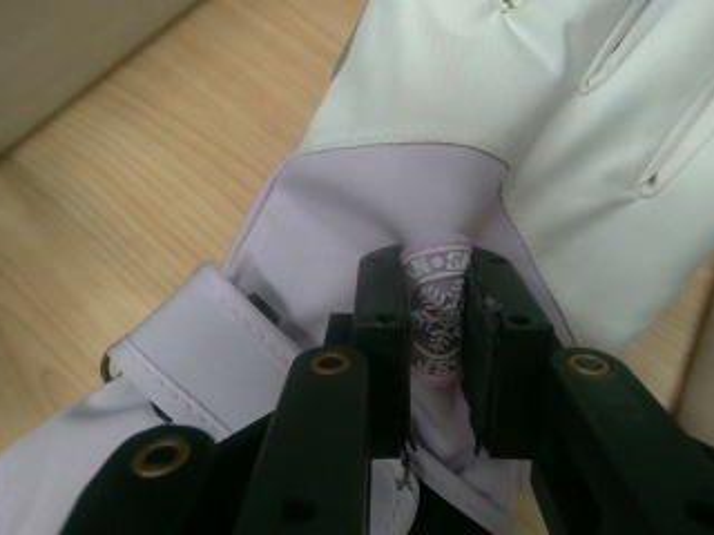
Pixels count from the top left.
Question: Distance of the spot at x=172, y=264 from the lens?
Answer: 22.8 cm

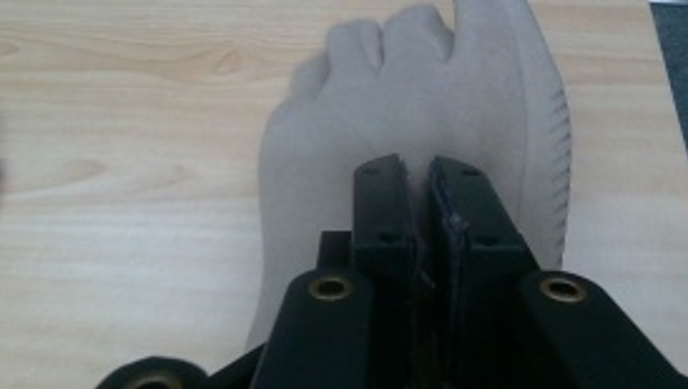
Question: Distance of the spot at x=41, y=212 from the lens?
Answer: 21.1 cm

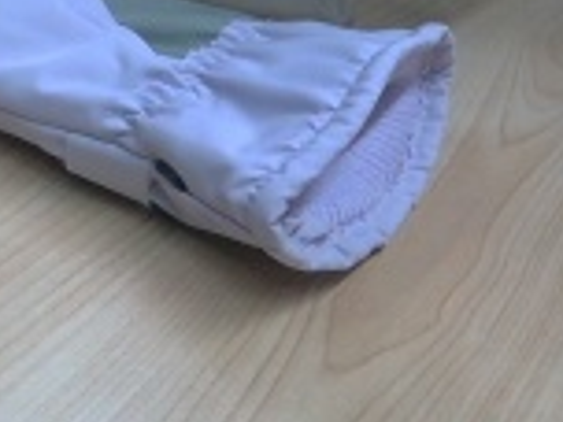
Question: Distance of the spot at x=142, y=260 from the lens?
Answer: 20.5 cm

